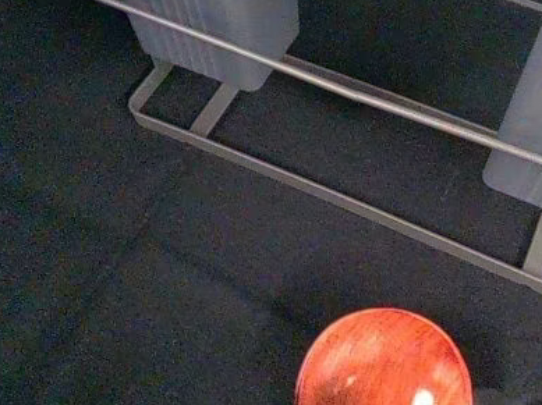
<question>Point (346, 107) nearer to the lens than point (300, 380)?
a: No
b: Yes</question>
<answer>a</answer>
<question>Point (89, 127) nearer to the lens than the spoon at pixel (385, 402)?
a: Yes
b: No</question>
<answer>b</answer>
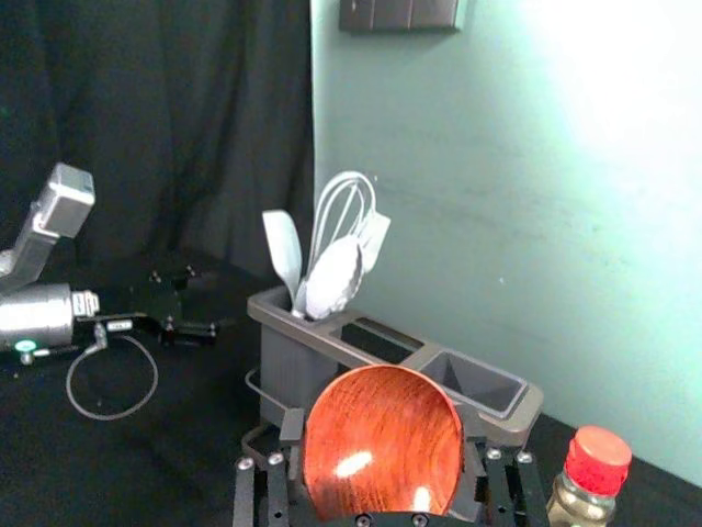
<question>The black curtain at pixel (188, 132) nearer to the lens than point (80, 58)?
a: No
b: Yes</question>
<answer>a</answer>
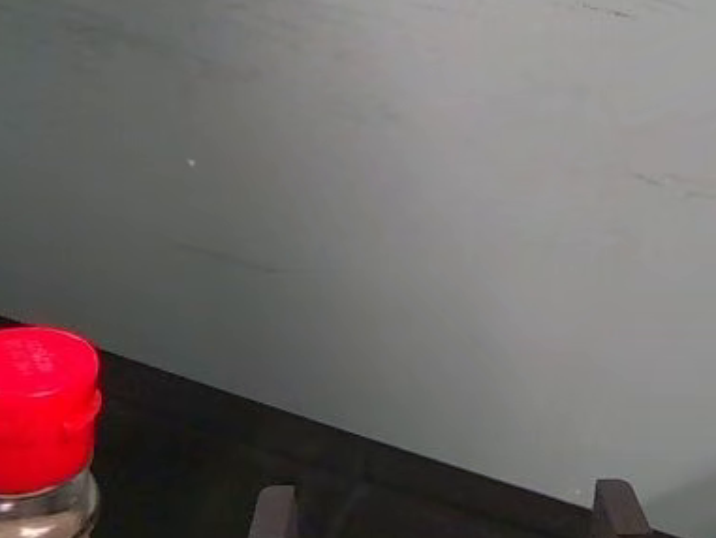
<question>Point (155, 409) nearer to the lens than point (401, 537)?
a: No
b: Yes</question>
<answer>a</answer>
